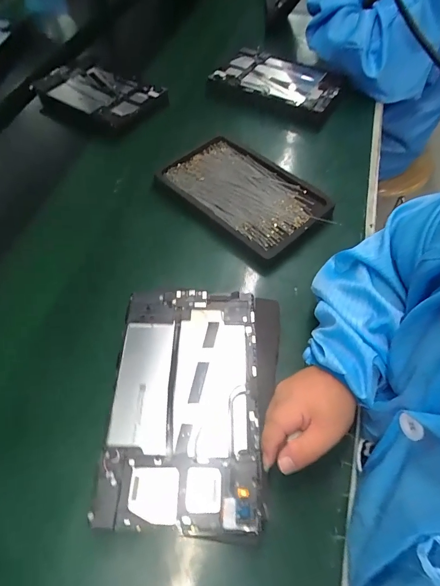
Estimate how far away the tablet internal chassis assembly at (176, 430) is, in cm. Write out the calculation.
Opposite edges: (184, 290), (186, 537)
Actual size ≈ 25.4 cm
Apparent size = sqrt((186 - 184)^2 + (537 - 290)^2) = 247 px
Focal length ≈ 360 px
Distance from the camera = focal length * actual size / apparent size = 360 * 25.4 / 247 = 37.0 cm
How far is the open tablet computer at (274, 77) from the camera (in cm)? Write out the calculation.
Opposite edges: (219, 67), (334, 99)
Actual size ≈ 23.8 cm
Apparent size = sqrt((334 - 219)^2 + (99 - 67)^2) = 119 px
Distance from the camera = focal length * actual size / apparent size = 360 * 23.8 / 119 = 72.0 cm
